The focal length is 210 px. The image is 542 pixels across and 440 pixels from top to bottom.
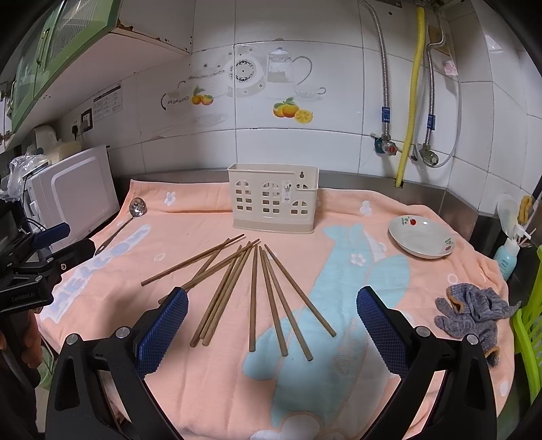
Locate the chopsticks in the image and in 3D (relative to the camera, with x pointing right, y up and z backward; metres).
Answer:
(252,298), at (-0.027, -0.103, -0.304)

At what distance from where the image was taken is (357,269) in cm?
36.2

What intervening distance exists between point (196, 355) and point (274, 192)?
1.101ft

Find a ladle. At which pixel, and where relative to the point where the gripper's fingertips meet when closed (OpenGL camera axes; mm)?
[137, 207], offset (-421, 109, -430)

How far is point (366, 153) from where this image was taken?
0.48 meters

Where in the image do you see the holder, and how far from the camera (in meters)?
(273, 200), 0.441 meters

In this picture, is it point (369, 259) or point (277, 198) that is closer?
point (369, 259)

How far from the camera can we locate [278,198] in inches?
17.23

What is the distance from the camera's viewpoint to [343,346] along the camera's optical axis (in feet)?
0.75

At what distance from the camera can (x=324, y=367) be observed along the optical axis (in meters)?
0.21

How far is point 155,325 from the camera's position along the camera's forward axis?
7.1cm

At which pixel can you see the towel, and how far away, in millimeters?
[339, 389], 177 millimeters

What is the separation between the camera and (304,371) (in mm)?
204

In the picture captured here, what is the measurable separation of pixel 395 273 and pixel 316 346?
22.1 centimetres

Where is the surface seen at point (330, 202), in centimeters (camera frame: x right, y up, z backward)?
(15.7, 7.2, -53.1)

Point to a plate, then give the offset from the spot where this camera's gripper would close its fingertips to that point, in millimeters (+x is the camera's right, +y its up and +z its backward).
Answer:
[422, 237], offset (384, 18, -298)

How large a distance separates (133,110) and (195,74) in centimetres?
24.7

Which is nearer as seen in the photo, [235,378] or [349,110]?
[235,378]

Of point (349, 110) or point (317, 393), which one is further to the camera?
point (349, 110)

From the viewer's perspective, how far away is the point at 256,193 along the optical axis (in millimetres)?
441

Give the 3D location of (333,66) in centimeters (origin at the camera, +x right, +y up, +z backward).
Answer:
(15.7, 40.5, -37.9)

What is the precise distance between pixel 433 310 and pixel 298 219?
33.6cm

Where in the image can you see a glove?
(474, 311)
